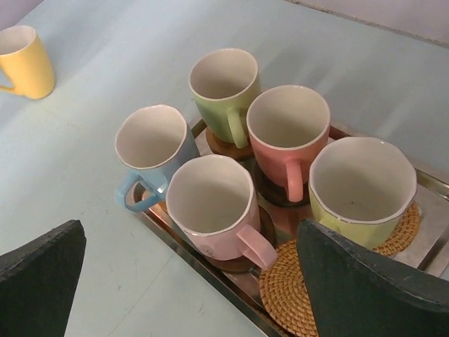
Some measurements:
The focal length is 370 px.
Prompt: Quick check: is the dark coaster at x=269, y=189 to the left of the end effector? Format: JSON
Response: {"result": false}

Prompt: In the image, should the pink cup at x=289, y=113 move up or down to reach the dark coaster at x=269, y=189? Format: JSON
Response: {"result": "down"}

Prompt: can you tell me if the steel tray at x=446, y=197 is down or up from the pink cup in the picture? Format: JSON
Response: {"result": "down"}

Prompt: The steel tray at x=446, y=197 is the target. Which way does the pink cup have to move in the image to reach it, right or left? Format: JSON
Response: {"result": "right"}

